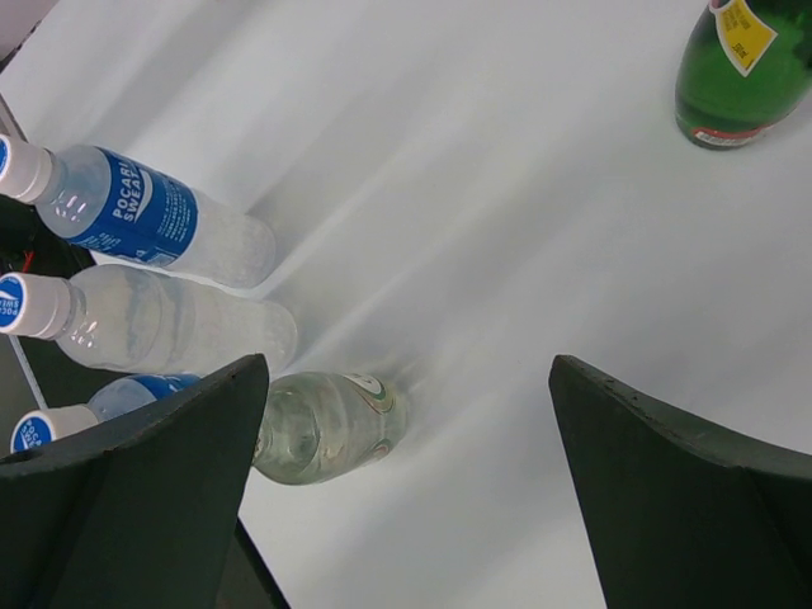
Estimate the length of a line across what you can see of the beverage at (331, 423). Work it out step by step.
Actual span ~ 5.8 cm
Edge pixels: (328, 478), (334, 374)
Span in the image = sqrt((334 - 328)**2 + (478 - 374)**2) = 104 px
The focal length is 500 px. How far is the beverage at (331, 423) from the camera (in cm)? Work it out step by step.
Depth = focal length * actual span / span in the image = 500 * 5.8 / 104 = 27.9 cm
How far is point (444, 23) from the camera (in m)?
0.411
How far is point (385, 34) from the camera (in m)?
0.429
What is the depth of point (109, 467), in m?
0.073
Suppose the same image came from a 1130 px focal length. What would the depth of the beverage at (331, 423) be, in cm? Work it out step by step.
Depth = focal length * actual span / span in the image = 1130 * 5.8 / 104 = 63.0 cm
